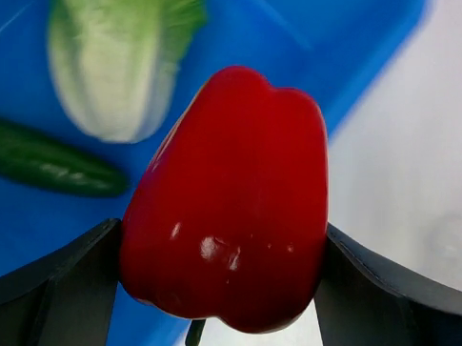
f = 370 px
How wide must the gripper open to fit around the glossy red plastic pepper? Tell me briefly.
It measures about 6.1 centimeters.
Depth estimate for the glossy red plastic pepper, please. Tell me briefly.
Approximately 10.9 centimeters.
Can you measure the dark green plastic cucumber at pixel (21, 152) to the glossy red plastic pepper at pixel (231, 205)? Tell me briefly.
It's about 24.3 centimeters.
